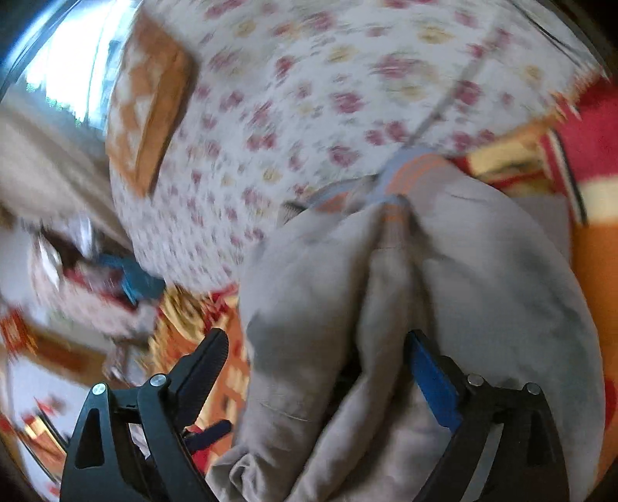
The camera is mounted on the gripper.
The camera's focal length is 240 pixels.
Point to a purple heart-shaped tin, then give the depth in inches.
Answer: There isn't a purple heart-shaped tin in this view.
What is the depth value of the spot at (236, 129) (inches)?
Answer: 11.5 in or so.
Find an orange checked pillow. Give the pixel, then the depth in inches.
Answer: (147, 93), 9.4 in
